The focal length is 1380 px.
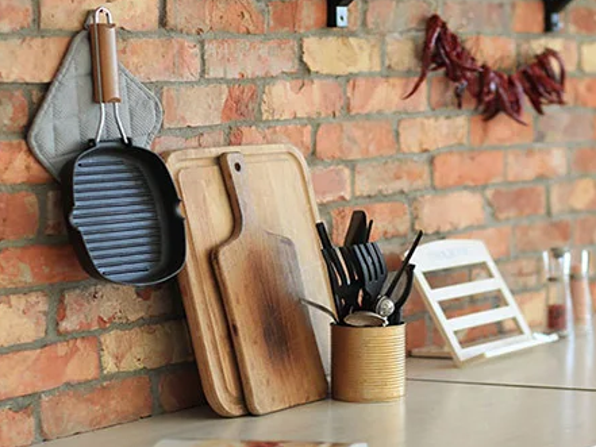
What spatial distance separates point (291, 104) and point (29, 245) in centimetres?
61

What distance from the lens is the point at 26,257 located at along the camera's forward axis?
206 cm

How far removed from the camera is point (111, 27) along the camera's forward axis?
2101mm

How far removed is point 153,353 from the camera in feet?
7.41

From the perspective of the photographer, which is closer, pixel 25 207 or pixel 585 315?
pixel 25 207

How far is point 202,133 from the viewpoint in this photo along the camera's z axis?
91.0 inches

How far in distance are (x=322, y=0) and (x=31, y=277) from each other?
2.62 feet

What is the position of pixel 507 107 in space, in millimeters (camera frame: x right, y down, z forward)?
(444, -247, 2910)

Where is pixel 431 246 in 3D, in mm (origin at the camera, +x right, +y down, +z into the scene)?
(263, 45, 2706)

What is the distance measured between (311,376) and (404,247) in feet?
1.59

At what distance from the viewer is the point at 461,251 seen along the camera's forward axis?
2769 millimetres

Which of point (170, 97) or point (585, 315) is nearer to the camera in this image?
point (170, 97)

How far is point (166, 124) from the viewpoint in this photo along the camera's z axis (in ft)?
7.39

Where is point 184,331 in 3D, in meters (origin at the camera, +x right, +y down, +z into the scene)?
(-0.19, 0.18, 2.31)

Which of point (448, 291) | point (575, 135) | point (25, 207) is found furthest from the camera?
point (575, 135)

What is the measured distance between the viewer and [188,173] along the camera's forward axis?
2.26 m

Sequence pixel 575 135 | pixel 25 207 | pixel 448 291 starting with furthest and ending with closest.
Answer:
1. pixel 575 135
2. pixel 448 291
3. pixel 25 207

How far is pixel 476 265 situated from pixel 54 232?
108 cm

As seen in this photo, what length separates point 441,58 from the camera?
109 inches

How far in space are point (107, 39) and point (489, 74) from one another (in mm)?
1033

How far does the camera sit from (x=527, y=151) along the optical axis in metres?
3.03

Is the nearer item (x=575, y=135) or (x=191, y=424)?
(x=191, y=424)

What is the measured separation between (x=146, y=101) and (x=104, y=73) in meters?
0.13
